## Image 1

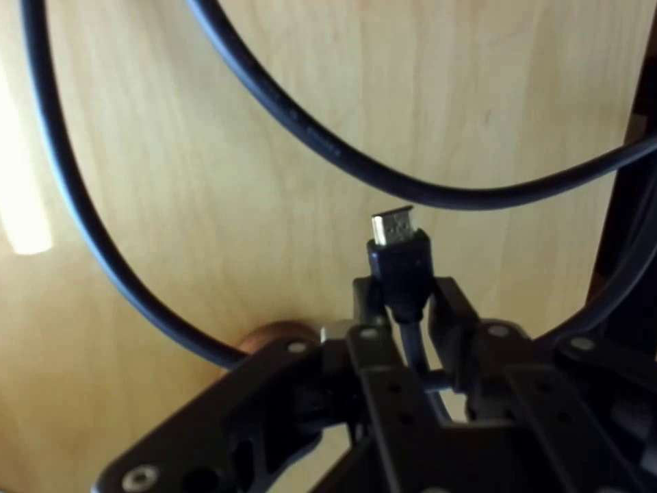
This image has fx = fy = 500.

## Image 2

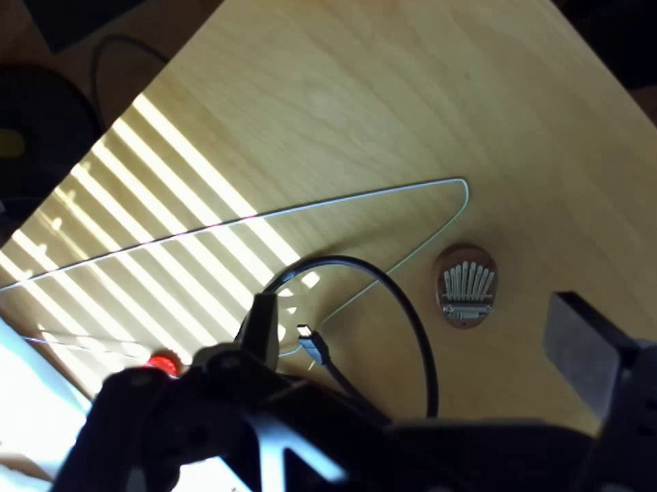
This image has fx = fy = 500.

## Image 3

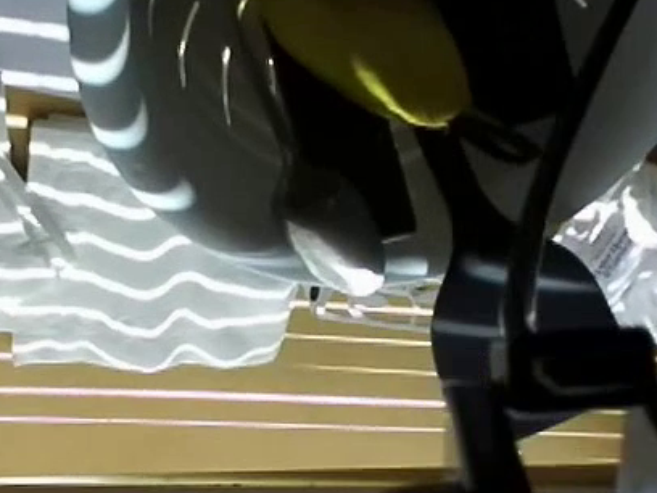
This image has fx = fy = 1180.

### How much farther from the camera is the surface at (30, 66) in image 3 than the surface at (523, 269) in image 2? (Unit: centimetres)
17

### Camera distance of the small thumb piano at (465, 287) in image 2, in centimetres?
40

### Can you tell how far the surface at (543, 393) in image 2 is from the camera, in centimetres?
44

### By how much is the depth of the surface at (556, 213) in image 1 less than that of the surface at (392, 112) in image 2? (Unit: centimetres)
13

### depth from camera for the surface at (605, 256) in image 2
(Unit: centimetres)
42

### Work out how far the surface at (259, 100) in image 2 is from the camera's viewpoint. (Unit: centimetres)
40

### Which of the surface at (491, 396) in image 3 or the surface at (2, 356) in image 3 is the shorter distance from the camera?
surface at (491, 396) in image 3

